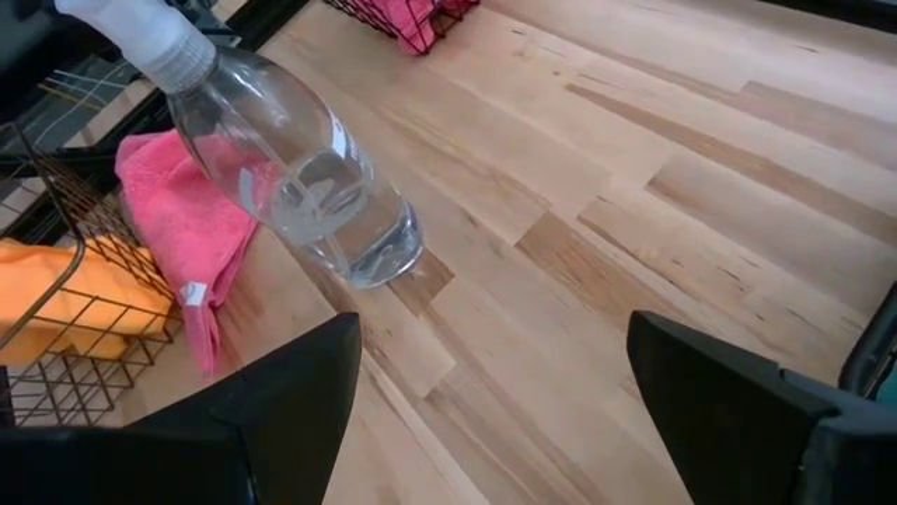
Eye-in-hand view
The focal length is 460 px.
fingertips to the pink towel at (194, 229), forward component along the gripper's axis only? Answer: approximately 33.1 centimetres
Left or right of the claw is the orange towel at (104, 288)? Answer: left
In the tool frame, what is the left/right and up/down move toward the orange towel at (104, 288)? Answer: 29.0 centimetres left / 9.5 centimetres down
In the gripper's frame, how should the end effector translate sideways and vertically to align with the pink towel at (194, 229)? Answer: 27.0 centimetres left / 7.8 centimetres down
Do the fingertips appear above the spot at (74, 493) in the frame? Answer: yes
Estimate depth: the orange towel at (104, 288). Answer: approximately 35.7 centimetres
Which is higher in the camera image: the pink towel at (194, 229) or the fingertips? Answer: the pink towel at (194, 229)
